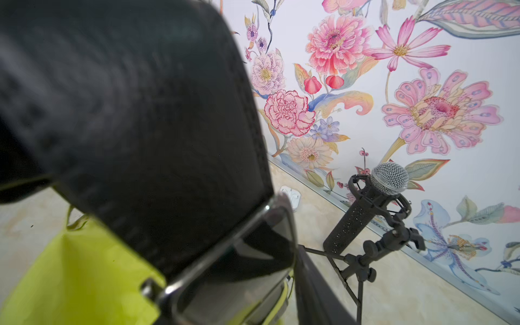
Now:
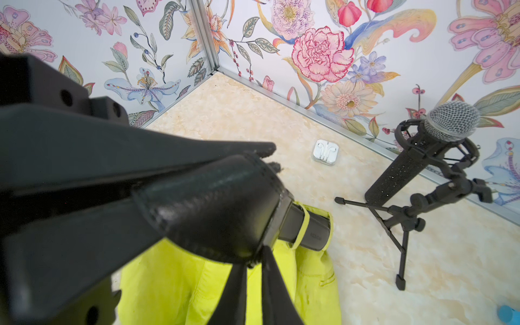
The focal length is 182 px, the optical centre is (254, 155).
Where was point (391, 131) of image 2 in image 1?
[344, 185]
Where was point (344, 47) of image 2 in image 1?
[307, 109]
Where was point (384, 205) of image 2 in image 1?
[341, 254]
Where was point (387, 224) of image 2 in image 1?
[343, 275]
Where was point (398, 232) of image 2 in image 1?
[353, 285]
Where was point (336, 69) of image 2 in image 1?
[300, 126]
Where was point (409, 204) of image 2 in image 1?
[362, 252]
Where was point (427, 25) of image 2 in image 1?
[367, 104]
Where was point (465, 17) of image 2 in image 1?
[391, 103]
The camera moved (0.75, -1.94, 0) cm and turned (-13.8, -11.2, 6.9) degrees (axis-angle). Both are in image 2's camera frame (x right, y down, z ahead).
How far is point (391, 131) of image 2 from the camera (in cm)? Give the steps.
Same point in image 1: (344, 185)
Lens distortion: small
Without the rotation = (344, 185) rotated by (13.8, 11.2, -6.9) degrees = (394, 127)
Disparity in y = 127 − 131 = -4 px, too small to triangulate
Depth by eye ≈ 44.9 cm
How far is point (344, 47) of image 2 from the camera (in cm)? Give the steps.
Same point in image 1: (307, 109)
Lens distortion: small, but non-square pixels can throw off triangulation
Depth by eye ≈ 39.6 cm
